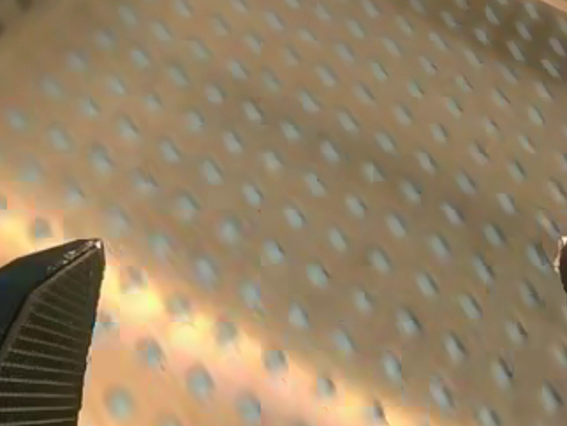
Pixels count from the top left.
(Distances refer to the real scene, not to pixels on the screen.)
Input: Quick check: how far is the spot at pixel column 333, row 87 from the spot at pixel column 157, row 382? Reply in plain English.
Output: Going straight from the spot at pixel column 333, row 87 to the spot at pixel column 157, row 382 covers 14.3 centimeters.
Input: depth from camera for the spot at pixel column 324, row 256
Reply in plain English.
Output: Measured from the camera, the spot at pixel column 324, row 256 is 24.8 centimeters away.
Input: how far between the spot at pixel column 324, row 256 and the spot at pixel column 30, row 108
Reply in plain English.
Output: A straight line from the spot at pixel column 324, row 256 to the spot at pixel column 30, row 108 would be 12.0 centimeters long.
